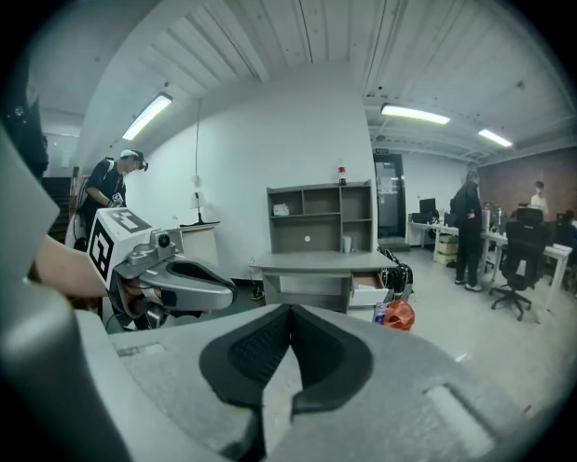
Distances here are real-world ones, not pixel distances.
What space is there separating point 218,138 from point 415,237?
193.62 inches

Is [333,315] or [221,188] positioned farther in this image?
[221,188]

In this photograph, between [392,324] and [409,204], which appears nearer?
[392,324]

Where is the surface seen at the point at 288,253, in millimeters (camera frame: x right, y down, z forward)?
(0, 208, 1294)

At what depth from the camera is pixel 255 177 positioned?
136.5 cm

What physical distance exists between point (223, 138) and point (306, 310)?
1.902 metres

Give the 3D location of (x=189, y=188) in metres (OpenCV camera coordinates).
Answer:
(-1.275, -0.556, 1.581)

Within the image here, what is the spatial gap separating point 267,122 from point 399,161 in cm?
391.7

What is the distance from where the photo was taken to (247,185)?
1396mm

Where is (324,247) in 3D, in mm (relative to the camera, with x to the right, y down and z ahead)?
(341, 158, 1293)

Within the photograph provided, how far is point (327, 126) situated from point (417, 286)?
2374 millimetres

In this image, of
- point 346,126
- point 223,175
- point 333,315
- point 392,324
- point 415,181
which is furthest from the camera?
point 415,181

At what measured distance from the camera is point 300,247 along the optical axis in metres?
1.350

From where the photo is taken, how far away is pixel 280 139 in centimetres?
126.4

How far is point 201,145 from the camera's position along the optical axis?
148.5cm

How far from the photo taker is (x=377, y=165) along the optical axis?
3317 millimetres

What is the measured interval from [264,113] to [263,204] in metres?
1.018

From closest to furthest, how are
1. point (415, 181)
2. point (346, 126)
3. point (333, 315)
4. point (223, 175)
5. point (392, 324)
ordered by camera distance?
point (333, 315) → point (392, 324) → point (346, 126) → point (223, 175) → point (415, 181)

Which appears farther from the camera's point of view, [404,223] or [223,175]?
[404,223]

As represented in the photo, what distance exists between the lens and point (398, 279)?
135.4cm

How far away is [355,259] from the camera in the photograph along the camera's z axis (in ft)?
3.168

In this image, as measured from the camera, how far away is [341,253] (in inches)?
45.27

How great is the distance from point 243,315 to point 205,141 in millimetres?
2081
